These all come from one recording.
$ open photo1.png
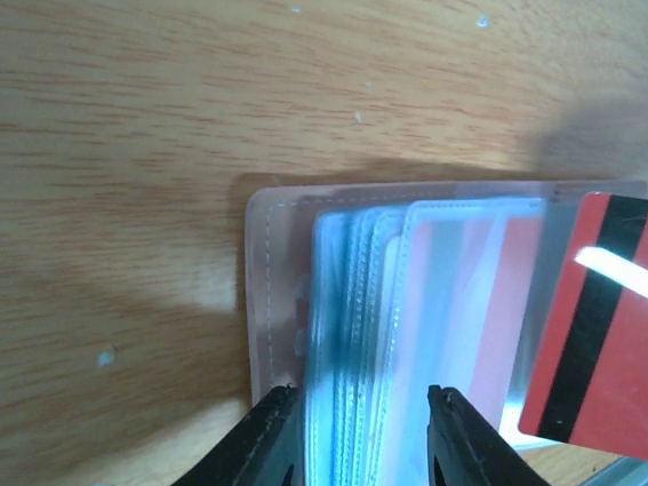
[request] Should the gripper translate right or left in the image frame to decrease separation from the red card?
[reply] right
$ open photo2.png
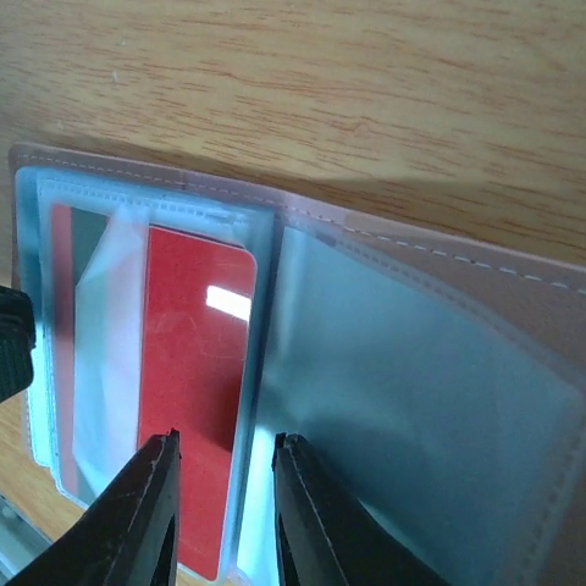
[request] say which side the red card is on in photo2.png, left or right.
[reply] left
